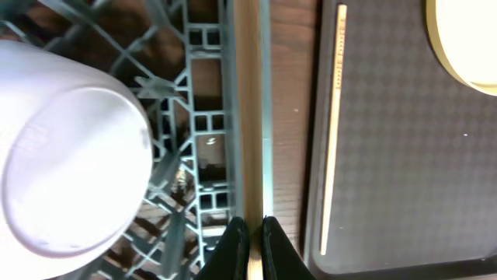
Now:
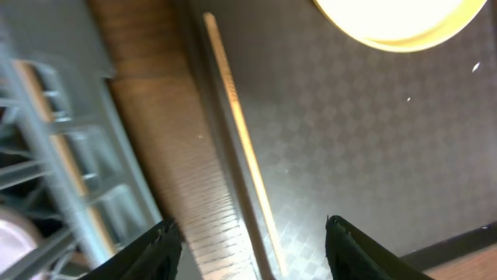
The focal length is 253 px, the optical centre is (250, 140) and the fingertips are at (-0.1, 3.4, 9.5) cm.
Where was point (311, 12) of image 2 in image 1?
[420, 35]
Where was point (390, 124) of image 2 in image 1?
[445, 151]
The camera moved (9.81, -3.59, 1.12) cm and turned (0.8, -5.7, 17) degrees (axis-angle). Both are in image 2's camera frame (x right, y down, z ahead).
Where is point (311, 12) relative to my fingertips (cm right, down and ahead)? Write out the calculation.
In image 1: (420, 35)
Lens distortion: small
Without the rotation = (420, 35) rotated by (-0.8, 5.7, -17) degrees = (416, -20)
Parallax in x = 416 - 311 = 105 px
Pixels from centre = 416 - 250 = 166 px
Depth = (focal length · move right - pixels from centre · move ahead) / parallax = (253 · 9.81 - 166 · 1.12) / 105 = (2481.93 - 185.92) / 105 = 2296.01 / 105 = 21.9 cm
Right of the camera = (x - centre x) · depth / focal length = (311 - 250) · 21.9 / 253 = 5.3 cm
Down from the camera = (y - centre y) · depth / focal length = (12 - 140) · 21.9 / 253 = -11.1 cm
Offset = (right, down, depth) - fingertips = (5.3, -11.1, 21.9) - (-0.1, 3.4, 9.5) = (5.4, -14.5, 12.4) cm
Is that point where the fingertips would close? no
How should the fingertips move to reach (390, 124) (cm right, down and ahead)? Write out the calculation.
In image 1: (445, 151)
Lens distortion: small
Without the rotation = (445, 151) rotated by (-0.8, 5.7, -17) degrees = (483, 89)
Parallax in x = 483 - 390 = 93 px
Pixels from centre = 483 - 250 = 233 px
Depth = (focal length · move right - pixels from centre · move ahead) / parallax = (253 · 9.81 - 233 · 1.12) / 93 = (2481.93 - 260.96) / 93 = 2220.97 / 93 = 23.9 cm
Right of the camera ≈ 13.4 cm
Down from the camera ≈ -1.6 cm
Offset = (right, down, depth) - fingertips = (13.4, -1.6, 23.9) - (-0.1, 3.4, 9.5) = (13.5, -5.0, 14.4) cm
Is that point where the fingertips would close? no
